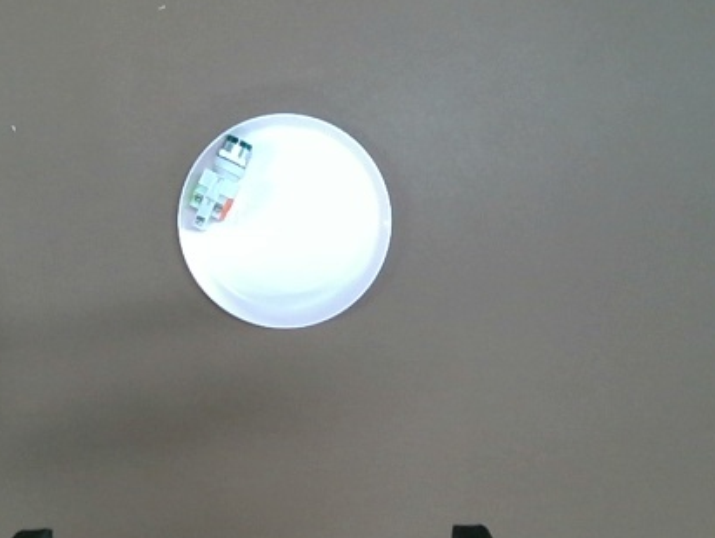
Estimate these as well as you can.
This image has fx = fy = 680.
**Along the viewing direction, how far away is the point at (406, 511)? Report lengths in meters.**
about 0.630 m

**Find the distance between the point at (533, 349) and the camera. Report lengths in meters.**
about 0.624 m

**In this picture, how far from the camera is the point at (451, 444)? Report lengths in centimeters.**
about 62.7 cm

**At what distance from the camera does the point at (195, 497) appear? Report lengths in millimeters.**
about 614 mm

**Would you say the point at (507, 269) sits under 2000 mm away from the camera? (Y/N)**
Y

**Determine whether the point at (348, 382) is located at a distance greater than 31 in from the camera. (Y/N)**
N

